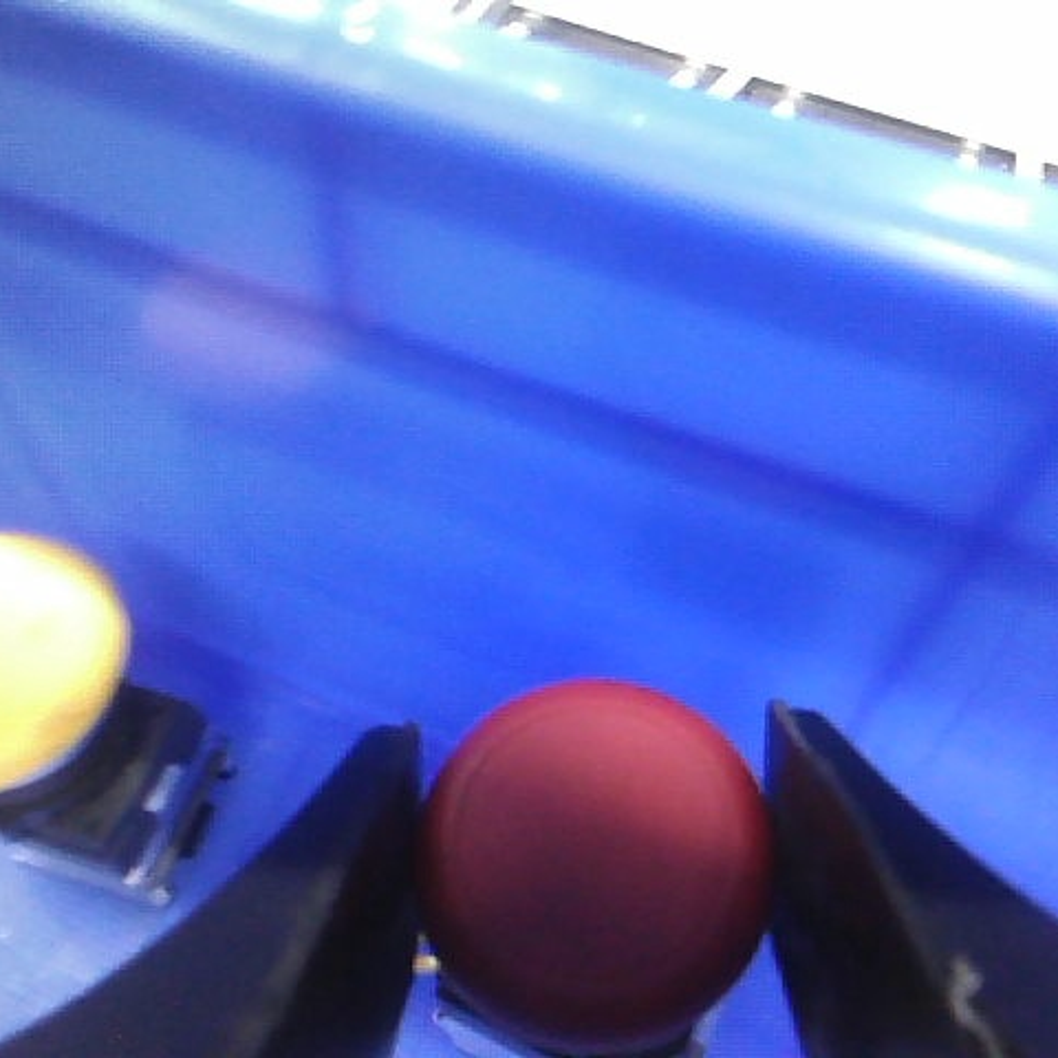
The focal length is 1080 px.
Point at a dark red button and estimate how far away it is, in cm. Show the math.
Position in the image: (596, 871)
Endpoints: (417, 868), (768, 868)
Size in the image = 768 - 417 = 351 px
Real size ≈ 3.2 cm
Depth = focal length × real size / size in the image = 1080 × 3.2 / 351 = 9.8 cm
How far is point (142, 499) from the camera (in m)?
0.18
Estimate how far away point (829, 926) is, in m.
0.09
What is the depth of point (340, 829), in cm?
9.0
